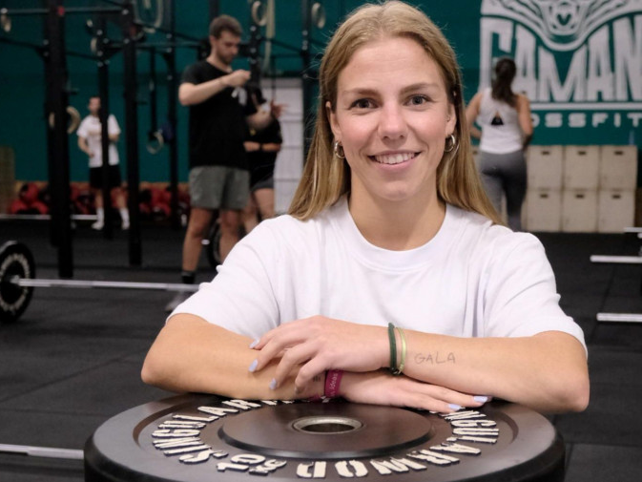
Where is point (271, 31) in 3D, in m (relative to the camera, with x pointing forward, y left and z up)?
(7.90, 0.46, 1.94)

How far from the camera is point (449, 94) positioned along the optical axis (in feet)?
4.01

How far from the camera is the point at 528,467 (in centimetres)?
76

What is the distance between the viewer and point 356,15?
1.19 metres

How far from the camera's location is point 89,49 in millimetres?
10961

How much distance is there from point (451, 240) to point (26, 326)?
3.18 m

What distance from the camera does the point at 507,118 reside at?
4593 mm

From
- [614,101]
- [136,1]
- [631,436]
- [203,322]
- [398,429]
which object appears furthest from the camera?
[614,101]

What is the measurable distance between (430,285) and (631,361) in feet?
7.62

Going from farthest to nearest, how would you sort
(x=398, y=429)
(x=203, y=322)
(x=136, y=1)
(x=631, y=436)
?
(x=136, y=1) → (x=631, y=436) → (x=203, y=322) → (x=398, y=429)

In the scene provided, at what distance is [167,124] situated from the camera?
318 inches

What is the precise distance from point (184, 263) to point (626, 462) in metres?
2.64

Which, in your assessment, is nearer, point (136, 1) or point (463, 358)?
point (463, 358)

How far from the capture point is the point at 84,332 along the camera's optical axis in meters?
3.85

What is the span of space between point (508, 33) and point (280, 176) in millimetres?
3206

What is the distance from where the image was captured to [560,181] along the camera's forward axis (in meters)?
9.24

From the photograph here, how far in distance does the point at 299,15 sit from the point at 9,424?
8412 mm

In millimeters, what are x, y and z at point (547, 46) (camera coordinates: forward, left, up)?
(9576, -2574, 2216)

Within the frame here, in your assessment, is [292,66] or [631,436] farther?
[292,66]

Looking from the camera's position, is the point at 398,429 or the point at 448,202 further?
the point at 448,202

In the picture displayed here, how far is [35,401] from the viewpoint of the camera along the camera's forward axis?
8.92 ft

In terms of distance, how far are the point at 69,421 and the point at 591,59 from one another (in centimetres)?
827

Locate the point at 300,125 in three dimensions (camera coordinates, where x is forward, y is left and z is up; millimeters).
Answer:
(10442, 257, 1421)
